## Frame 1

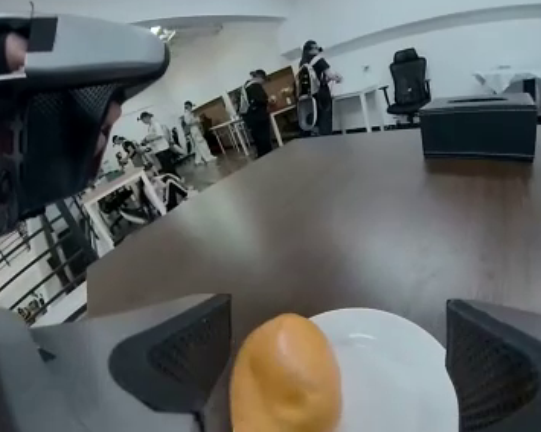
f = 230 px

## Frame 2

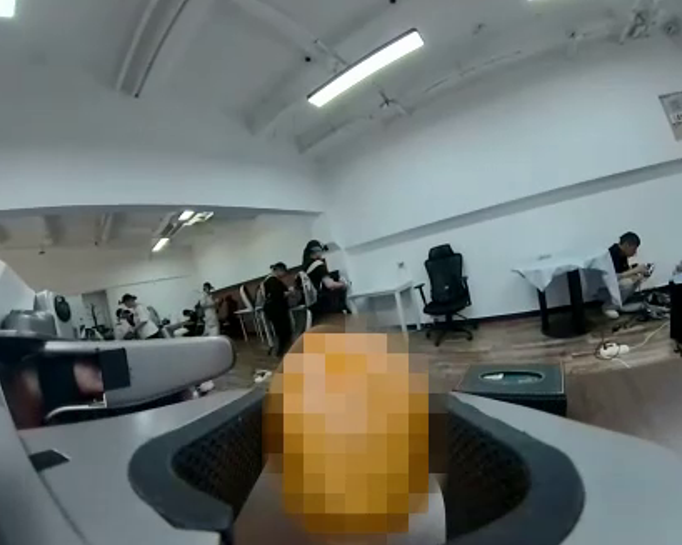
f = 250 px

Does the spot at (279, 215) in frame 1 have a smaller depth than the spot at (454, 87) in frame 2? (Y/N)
Y
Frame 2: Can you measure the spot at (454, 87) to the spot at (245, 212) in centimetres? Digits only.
349.6
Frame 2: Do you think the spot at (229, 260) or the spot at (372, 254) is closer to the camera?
spot at (372, 254)
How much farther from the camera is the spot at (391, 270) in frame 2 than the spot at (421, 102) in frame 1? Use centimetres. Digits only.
176.6
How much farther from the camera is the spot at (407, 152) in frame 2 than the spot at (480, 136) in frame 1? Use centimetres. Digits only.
328.9
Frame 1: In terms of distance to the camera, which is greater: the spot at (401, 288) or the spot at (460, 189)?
spot at (460, 189)
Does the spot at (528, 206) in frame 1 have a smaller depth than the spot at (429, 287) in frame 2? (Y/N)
Y
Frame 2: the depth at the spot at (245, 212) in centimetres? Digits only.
340.4
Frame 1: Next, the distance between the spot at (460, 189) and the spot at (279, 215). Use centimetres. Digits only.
32.3
